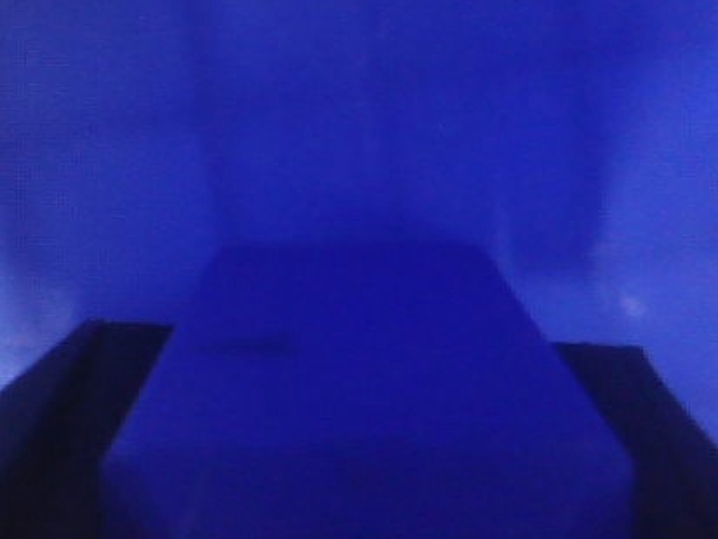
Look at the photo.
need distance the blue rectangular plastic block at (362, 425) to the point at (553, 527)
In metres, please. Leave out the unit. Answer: 0.017
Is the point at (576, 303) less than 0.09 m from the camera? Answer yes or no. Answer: No
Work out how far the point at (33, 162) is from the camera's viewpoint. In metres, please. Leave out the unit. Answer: 0.138
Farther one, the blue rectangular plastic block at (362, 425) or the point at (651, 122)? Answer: point at (651, 122)
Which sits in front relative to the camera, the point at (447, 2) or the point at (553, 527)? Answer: point at (553, 527)
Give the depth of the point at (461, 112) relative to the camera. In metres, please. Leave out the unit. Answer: 0.137
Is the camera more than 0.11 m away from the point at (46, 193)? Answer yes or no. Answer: Yes
